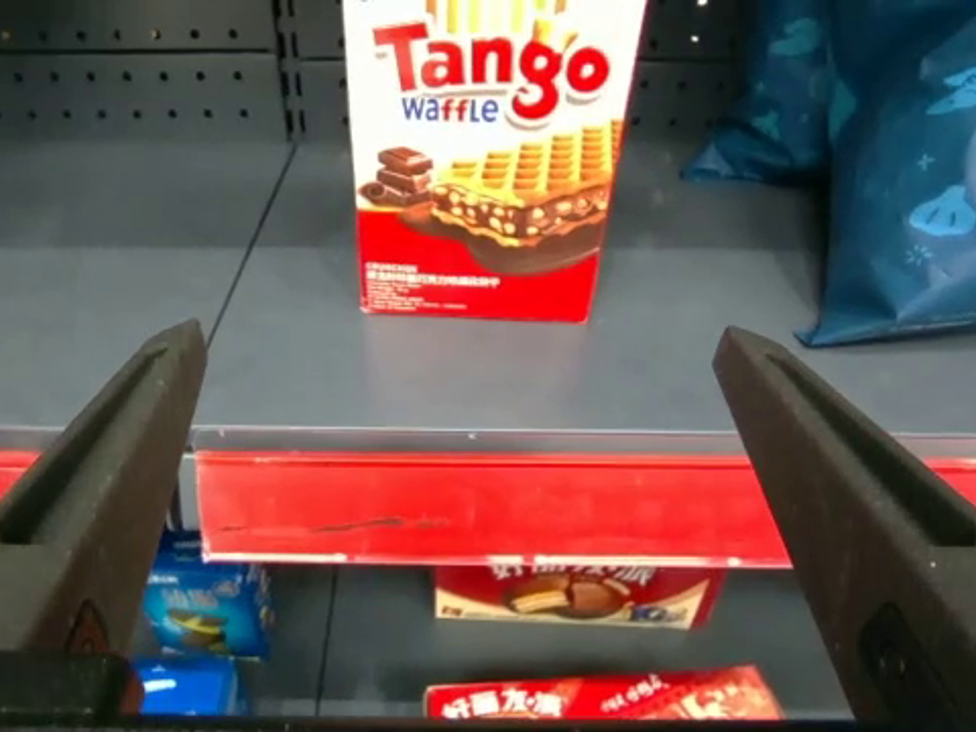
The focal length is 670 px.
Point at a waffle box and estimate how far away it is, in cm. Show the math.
Location: (486, 151)
Opposite edges: (352, 160), (617, 160)
Size in pixels = 617 - 352 = 265 px
Physical size: about 9.7 cm
Depth = focal length * physical size / size in pixels = 670 * 9.7 / 265 = 24.5 cm
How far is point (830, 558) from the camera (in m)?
0.09
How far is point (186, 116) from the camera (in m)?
0.45
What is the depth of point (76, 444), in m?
0.09
